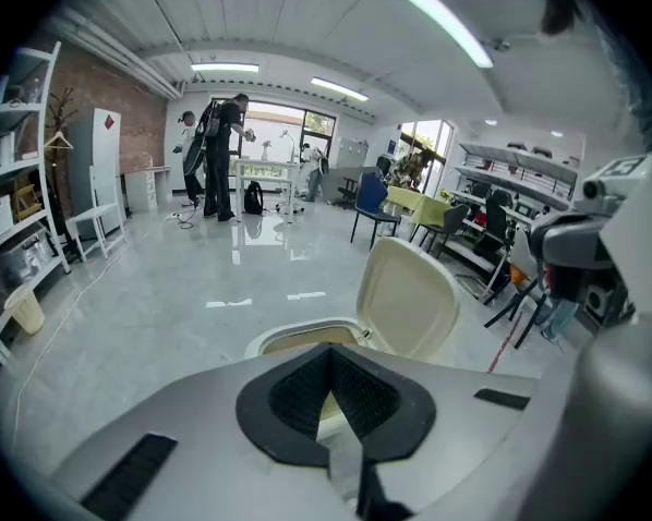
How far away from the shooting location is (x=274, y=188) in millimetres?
4387

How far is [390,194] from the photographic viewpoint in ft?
7.31

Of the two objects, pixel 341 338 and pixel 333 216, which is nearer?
pixel 341 338

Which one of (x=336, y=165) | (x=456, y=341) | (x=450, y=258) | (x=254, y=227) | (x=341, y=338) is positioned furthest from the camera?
(x=336, y=165)

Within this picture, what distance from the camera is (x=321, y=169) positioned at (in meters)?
3.80

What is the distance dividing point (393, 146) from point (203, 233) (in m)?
6.14

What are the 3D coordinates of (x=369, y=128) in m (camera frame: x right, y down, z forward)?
(1.345, -4.218, 4.381)

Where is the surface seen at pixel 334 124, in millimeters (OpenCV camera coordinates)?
(231, -4031, 4137)

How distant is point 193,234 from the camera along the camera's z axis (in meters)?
1.52

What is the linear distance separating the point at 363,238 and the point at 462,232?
99.47 inches

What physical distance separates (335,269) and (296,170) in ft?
4.81

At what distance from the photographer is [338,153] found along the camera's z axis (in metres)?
4.25

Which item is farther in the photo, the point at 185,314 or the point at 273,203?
the point at 273,203

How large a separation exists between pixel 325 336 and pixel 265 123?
207.63 inches

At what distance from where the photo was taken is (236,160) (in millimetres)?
1655

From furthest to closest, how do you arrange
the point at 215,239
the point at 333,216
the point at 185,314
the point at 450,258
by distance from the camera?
1. the point at 333,216
2. the point at 450,258
3. the point at 215,239
4. the point at 185,314

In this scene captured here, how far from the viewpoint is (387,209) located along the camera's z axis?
2375 mm

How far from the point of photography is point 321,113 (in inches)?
153.24

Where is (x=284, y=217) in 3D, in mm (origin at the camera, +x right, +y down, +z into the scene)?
(-659, -681, 2525)

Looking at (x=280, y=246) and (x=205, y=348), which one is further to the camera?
(x=280, y=246)

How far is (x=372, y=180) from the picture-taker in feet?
6.00

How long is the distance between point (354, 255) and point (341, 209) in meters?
2.48

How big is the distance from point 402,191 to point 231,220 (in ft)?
7.70
